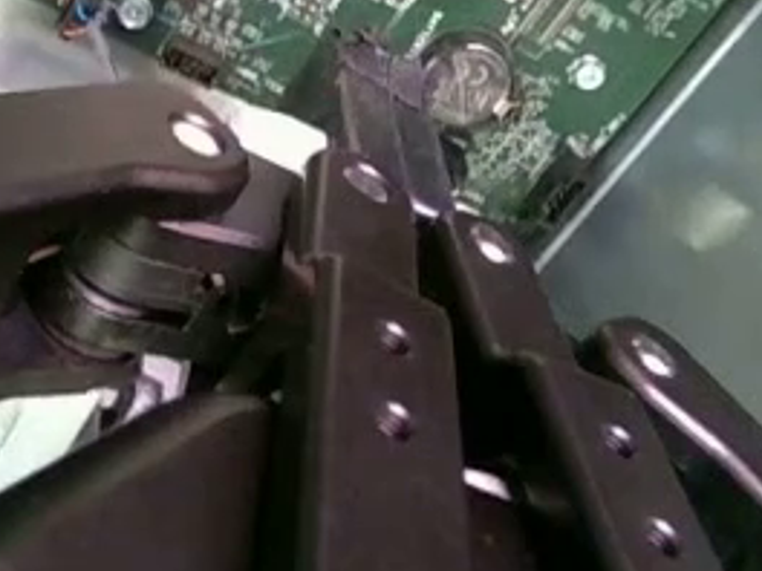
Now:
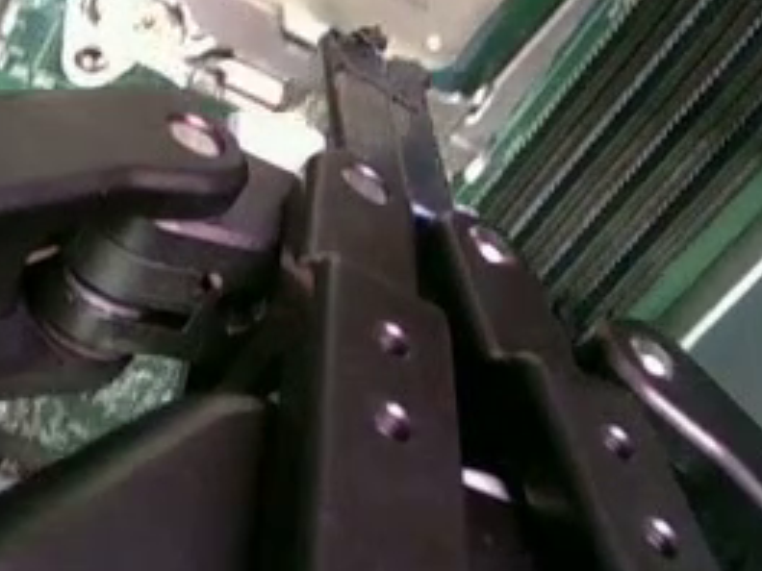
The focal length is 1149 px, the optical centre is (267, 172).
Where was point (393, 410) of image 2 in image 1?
on the gripper
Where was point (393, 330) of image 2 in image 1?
on the gripper
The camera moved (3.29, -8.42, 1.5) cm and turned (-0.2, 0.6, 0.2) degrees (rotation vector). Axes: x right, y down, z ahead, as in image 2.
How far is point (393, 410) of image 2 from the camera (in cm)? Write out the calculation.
Match in image 1: it moves with the camera, so can't triangulate
Depth ≈ 8.7 cm
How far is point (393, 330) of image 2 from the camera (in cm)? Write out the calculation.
Match in image 1: it moves with the camera, so can't triangulate
Depth ≈ 9.8 cm
